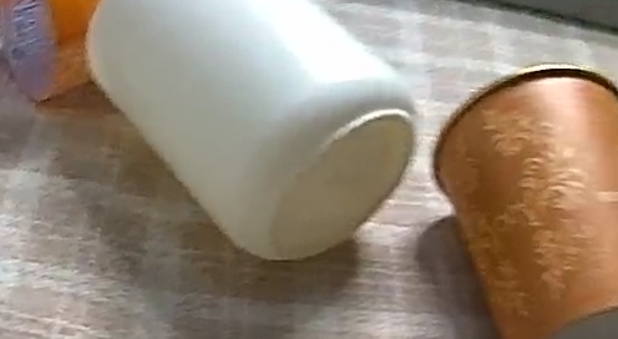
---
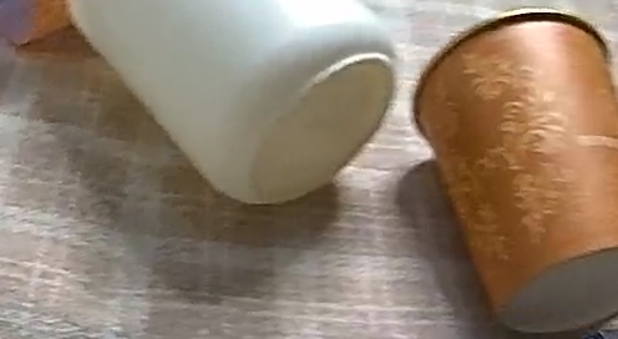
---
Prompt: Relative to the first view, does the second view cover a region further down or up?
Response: down

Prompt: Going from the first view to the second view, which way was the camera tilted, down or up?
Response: down

